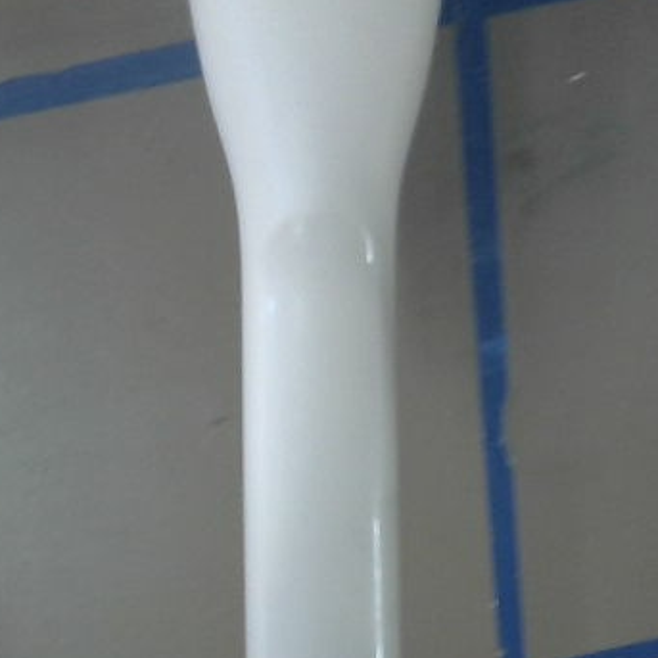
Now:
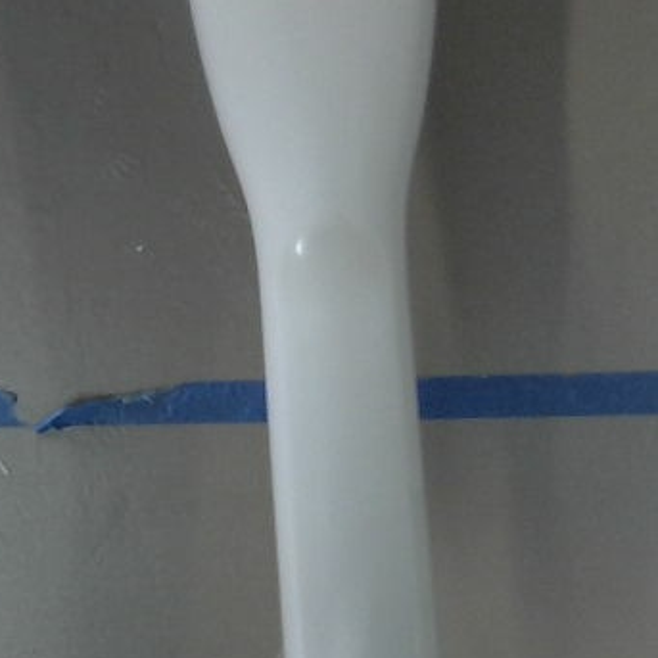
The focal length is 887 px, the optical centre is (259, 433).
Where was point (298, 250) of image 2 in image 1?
moved
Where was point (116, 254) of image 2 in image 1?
out of view
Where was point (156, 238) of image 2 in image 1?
out of view
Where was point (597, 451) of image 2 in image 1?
out of view
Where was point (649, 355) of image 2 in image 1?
out of view
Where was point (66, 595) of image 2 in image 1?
out of view
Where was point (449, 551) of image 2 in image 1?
out of view
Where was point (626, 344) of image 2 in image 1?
out of view
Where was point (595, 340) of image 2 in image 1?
out of view
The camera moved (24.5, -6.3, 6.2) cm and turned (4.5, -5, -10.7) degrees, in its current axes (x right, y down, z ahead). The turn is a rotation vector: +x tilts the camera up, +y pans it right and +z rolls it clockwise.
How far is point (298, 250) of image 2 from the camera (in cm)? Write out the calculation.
Same point in image 1: it moved, so can't triangulate
Depth ≈ 13.4 cm
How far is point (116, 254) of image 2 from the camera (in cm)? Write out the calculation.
Same point in image 1: out of view, so can't triangulate
Depth ≈ 19.4 cm
